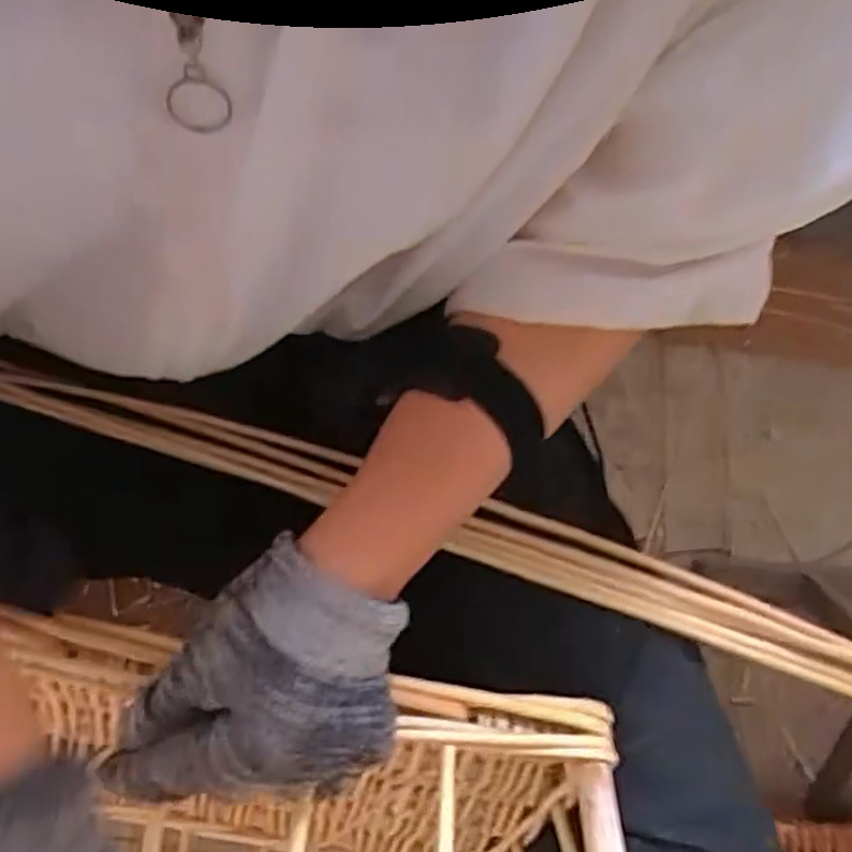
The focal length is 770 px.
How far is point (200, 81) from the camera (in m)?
0.239
